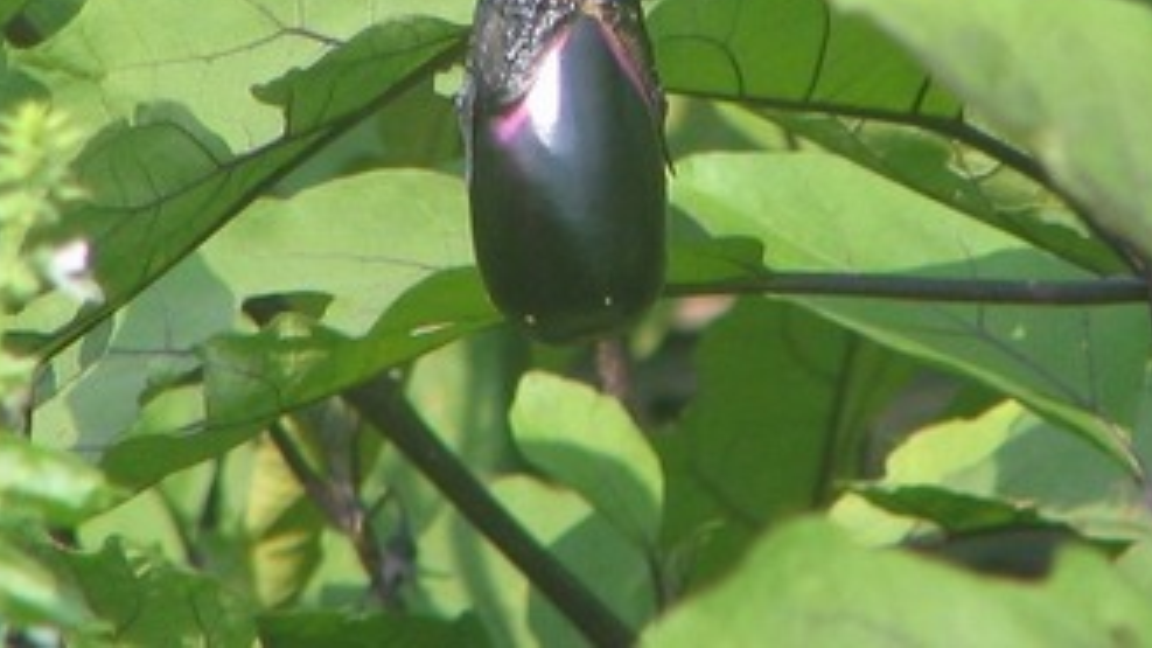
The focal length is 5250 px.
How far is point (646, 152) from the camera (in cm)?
110.8
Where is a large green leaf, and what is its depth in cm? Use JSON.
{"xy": [211, 64], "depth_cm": 124.2}
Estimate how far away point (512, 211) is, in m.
1.104
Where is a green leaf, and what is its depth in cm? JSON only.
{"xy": [936, 250], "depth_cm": 132.1}
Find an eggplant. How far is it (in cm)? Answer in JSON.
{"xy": [568, 110], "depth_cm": 110.1}
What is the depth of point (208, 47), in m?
1.247
